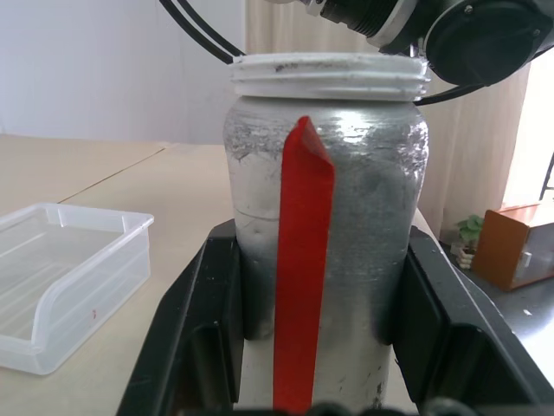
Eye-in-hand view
Which one is more in the foreground, pixel x=342, y=252 or pixel x=57, y=221?

pixel x=342, y=252

How far back from the lens is pixel x=344, y=386?

approx. 78 mm

Work out how far pixel x=365, y=96 is from the camera's viewpoint.

approx. 61 mm

Note to self: check how much farther pixel x=124, y=300 is from the camera than pixel x=88, y=373.

approx. 51 mm

Range to pixel x=260, y=338?

approx. 79 mm

how far is it pixel x=344, y=386 to pixel x=124, y=300

approx. 177 mm

How much is the distance from pixel x=88, y=373 to pixel x=57, y=221?

approx. 127 mm

